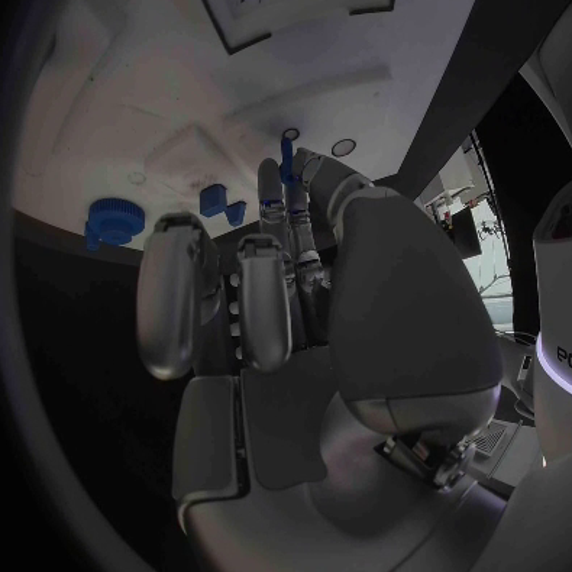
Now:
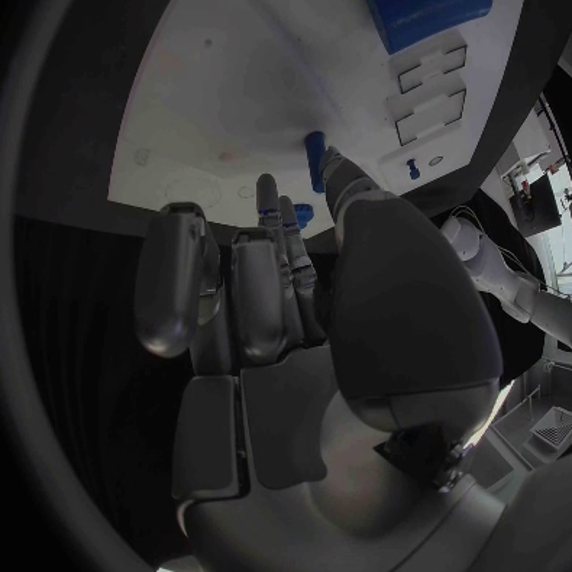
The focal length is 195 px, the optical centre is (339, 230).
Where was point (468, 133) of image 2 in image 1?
[402, 109]
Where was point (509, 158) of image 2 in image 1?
[433, 189]
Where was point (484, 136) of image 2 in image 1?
[425, 128]
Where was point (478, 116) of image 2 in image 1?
[424, 74]
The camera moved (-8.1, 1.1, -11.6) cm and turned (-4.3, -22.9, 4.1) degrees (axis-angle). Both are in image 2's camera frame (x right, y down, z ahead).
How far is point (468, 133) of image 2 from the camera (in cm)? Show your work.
In image 1: (402, 109)
Lens distortion: too large to triangulate
Depth ≈ 22.8 cm
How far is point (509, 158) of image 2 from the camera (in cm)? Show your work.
In image 1: (433, 189)
Lens distortion: too large to triangulate
Depth ≈ 120.0 cm
